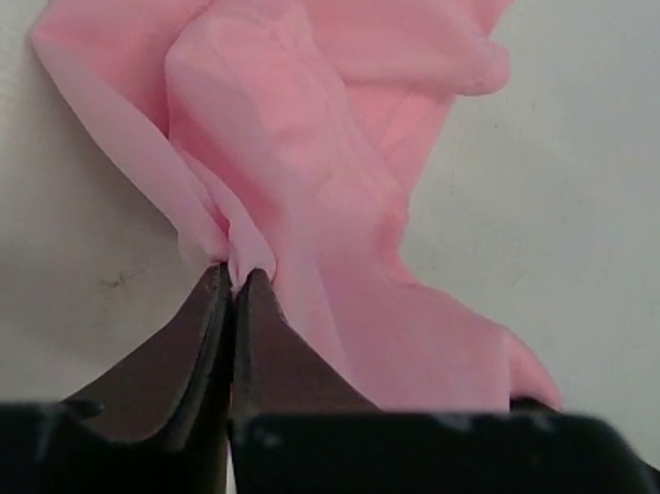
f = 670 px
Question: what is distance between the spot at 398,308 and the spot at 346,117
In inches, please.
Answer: It's about 4 in.

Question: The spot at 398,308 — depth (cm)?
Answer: Close to 26 cm.

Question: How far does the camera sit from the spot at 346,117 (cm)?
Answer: The depth is 30 cm.

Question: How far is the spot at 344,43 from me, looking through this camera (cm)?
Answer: Close to 31 cm.

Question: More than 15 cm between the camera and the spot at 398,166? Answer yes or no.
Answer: yes

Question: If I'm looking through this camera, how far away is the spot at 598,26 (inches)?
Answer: That's 18 in.

